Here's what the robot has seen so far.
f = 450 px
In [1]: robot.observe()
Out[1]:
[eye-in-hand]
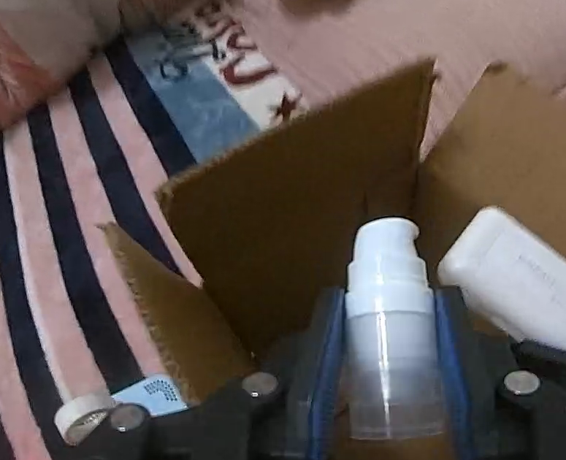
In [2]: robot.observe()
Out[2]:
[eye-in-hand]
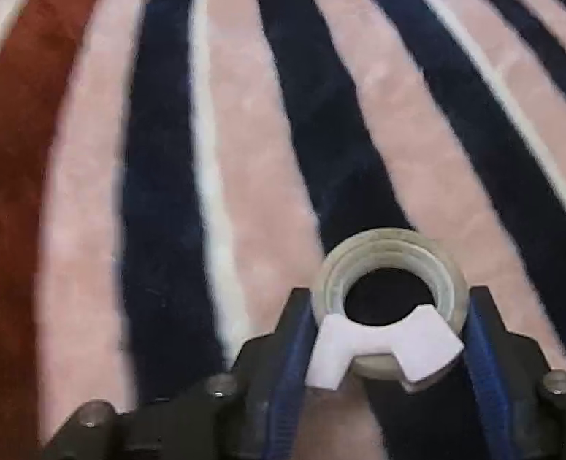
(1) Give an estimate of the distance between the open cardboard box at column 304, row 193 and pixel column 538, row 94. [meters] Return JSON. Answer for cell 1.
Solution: {"estimate_m": 0.122}
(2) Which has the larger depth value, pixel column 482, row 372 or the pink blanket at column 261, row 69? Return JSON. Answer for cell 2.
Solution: {"estimate": "pink blanket at column 261, row 69"}
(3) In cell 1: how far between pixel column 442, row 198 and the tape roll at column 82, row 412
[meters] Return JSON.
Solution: {"estimate_m": 0.239}
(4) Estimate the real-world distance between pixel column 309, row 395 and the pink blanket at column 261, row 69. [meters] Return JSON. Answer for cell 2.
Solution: {"estimate_m": 0.142}
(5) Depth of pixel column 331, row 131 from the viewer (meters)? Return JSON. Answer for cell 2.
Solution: {"estimate_m": 0.175}
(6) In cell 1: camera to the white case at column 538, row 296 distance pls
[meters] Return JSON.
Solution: {"estimate_m": 0.128}
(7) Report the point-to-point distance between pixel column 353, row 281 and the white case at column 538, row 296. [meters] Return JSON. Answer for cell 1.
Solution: {"estimate_m": 0.064}
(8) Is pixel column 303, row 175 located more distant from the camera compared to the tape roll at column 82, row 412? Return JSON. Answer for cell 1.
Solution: {"estimate": false}
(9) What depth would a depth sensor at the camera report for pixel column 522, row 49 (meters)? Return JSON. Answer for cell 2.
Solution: {"estimate_m": 0.203}
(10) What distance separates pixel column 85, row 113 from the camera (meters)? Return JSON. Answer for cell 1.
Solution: {"estimate_m": 0.479}
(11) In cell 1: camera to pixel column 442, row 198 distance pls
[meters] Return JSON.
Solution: {"estimate_m": 0.229}
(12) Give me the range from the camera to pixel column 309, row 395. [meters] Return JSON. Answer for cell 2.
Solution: {"estimate_m": 0.125}
